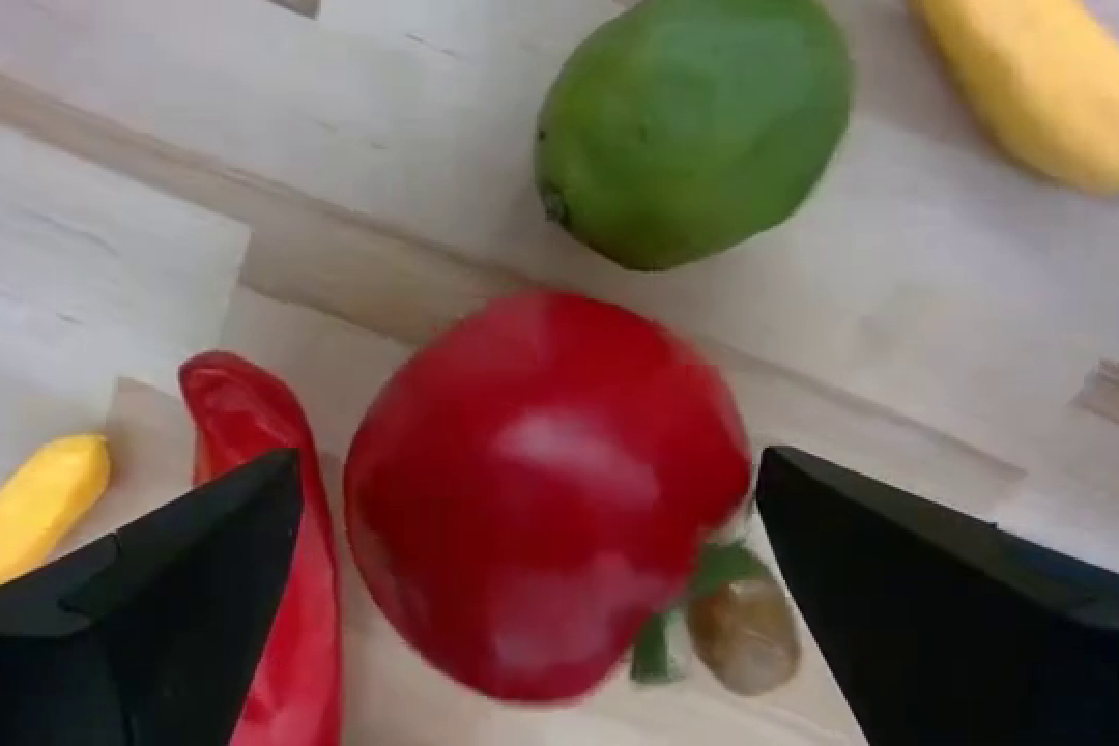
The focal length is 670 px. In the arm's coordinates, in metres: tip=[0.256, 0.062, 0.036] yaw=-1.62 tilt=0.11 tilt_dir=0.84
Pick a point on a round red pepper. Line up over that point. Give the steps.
Round red pepper: pixel (537, 488)
Spot straight below the gripper: (546, 481)
Gap right in the picture ≈ -0.001 m
Gap up in the picture ≈ 0.007 m
Picture right, in the arm's axes = (cos(yaw), sin(yaw)) = (cos(-1.62), sin(-1.62)) = (-0.049, -0.999)
Picture up, in the arm's axes = (-sin(yaw), cos(yaw)) = (0.999, -0.049)
Move = gap right × picture right + gap up × picture up = -0.001 × (-0.049, -0.999) + 0.007 × (0.999, -0.049) = (0.007, 0.001) m
New position = tip + move = (0.256, 0.062) + (0.007, 0.001) = (0.263, 0.063) m
Distance to move = √(0.007² + 0.001²) = 0.007 m
Lined up before moving (within 0.02 m)? 0.007 < 0.02, so yes
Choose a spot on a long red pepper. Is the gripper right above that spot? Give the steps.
Long red pepper: pixel (311, 601)
Spot straight below the gripper: (546, 481)
Gap right in the picture ≈ -0.046 m
Gap up in the picture ≈ -0.035 m
Picture right, in the arm's axes = (cos(yaw), sin(yaw)) = (cos(-1.62), sin(-1.62)) = (-0.049, -0.999)
Picture up, in the arm's axes = (-sin(yaw), cos(yaw)) = (0.999, -0.049)
Move = gap right × picture right + gap up × picture up = -0.046 × (-0.049, -0.999) + (-0.035) × (0.999, -0.049) = (-0.033, 0.048) m
New position = tip + move = (0.256, 0.062) + (-0.033, 0.048) = (0.223, 0.110) m
Distance to move = √((-0.033)² + 0.048²) = 0.058 m
Lined up (within 0.02 m)? 0.058 ≥ 0.02, so no
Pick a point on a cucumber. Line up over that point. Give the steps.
Cucumber: pixel (695, 125)
Spot straight below the gripper: (546, 481)
Gap right in the picture ≈ 0.021 m
Gap up in the picture ≈ 0.055 m
Picture right, in the arm's axes = (cos(yaw), sin(yaw)) = (cos(-1.62), sin(-1.62)) = (-0.049, -0.999)
Picture up, in the arm's axes = (-sin(yaw), cos(yaw)) = (0.999, -0.049)
Move = gap right × picture right + gap up × picture up = 0.021 × (-0.049, -0.999) + 0.055 × (0.999, -0.049) = (0.054, -0.024) m
New position = tip + move = (0.256, 0.062) + (0.054, -0.024) = (0.310, 0.038) m
Distance to move = √(0.054² + (-0.024)²) = 0.059 m
Lined up before moving (within 0.02 m)? 0.059 ≥ 0.02, so no
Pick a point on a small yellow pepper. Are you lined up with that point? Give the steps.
Small yellow pepper: pixel (21, 517)
Spot straight below the gripper: (546, 481)
Gap right in the picture ≈ -0.117 m
Gap up in the picture ≈ -0.026 m
Picture right, in the arm's axes = (cos(yaw), sin(yaw)) = (cos(-1.62), sin(-1.62)) = (-0.049, -0.999)
Picture up, in the arm's axes = (-sin(yaw), cos(yaw)) = (0.999, -0.049)
Move = gap right × picture right + gap up × picture up = -0.117 × (-0.049, -0.999) + (-0.026) × (0.999, -0.049) = (-0.020, 0.118) m
New position = tip + move = (0.256, 0.062) + (-0.020, 0.118) = (0.236, 0.180) m
Distance to move = √((-0.020)² + 0.118²) = 0.120 m
Lined up (within 0.02 m)? 0.120 ≥ 0.02, so no
